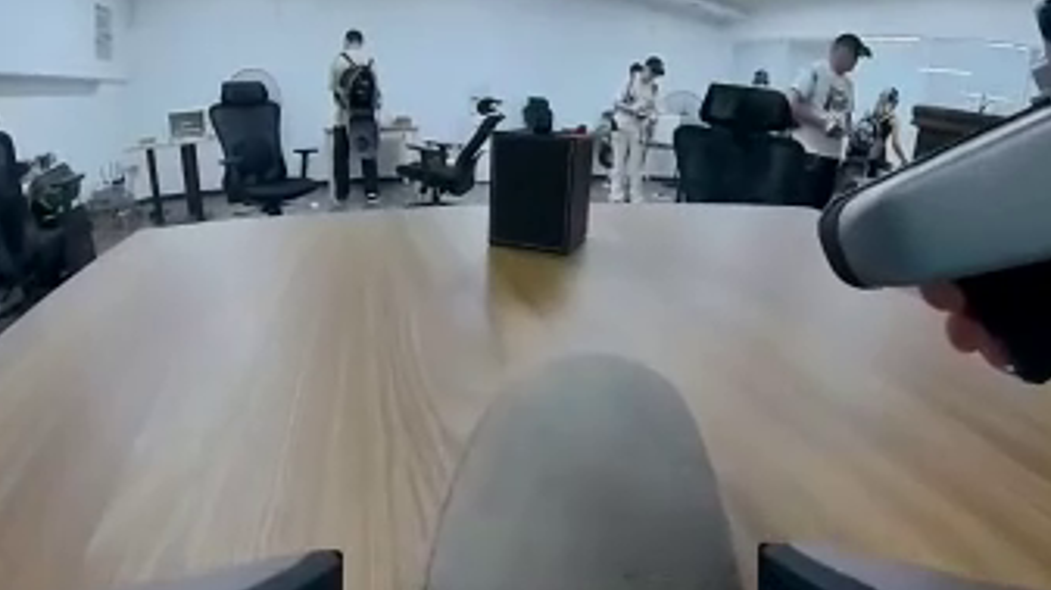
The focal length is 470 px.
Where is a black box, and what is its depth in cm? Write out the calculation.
Position in the image: (537, 207)
Edge pixels: (490, 189), (586, 194)
Apparent size = √((586 − 490)² + (194 − 189)²) = 96 px
True size ≈ 9.6 cm
Depth = focal length × true size / apparent size = 470 × 9.6 / 96 = 47.0 cm
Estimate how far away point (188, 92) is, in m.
4.028
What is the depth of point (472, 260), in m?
0.443
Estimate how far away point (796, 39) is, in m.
5.470
